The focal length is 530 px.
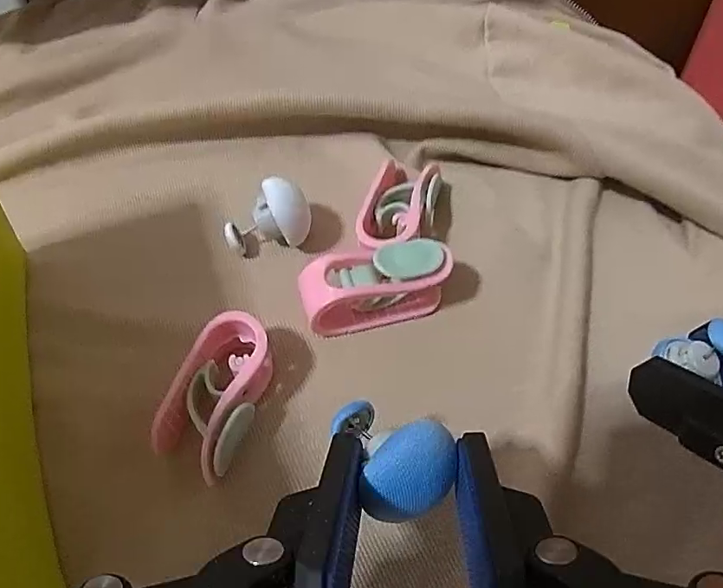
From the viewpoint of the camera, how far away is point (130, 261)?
188 millimetres

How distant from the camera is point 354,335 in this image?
0.18m

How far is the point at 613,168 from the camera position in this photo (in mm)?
215

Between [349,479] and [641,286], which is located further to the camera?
[641,286]

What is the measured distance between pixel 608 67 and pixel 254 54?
200 mm

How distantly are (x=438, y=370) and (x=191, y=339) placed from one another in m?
0.08

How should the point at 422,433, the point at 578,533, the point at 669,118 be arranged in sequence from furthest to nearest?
1. the point at 669,118
2. the point at 578,533
3. the point at 422,433

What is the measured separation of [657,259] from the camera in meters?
0.20

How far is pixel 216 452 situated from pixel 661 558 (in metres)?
0.14

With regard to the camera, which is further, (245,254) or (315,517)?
(245,254)

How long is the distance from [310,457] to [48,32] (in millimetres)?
342

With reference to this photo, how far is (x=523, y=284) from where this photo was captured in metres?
0.19

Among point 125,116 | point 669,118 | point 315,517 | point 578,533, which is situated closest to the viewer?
point 315,517

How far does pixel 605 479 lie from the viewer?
149 mm

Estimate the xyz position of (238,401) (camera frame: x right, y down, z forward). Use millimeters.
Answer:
(-35, 30, 145)

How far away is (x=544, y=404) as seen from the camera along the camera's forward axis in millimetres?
162

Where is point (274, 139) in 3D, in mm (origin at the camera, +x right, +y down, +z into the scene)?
(-39, -69, 229)

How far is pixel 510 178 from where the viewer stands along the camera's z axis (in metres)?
0.23

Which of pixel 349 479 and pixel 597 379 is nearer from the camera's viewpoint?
pixel 349 479

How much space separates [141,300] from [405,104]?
0.445ft

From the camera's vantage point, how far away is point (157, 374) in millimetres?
163

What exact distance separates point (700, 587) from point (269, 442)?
0.403 ft

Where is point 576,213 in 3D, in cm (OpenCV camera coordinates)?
(9.0, -3.5, 21.0)
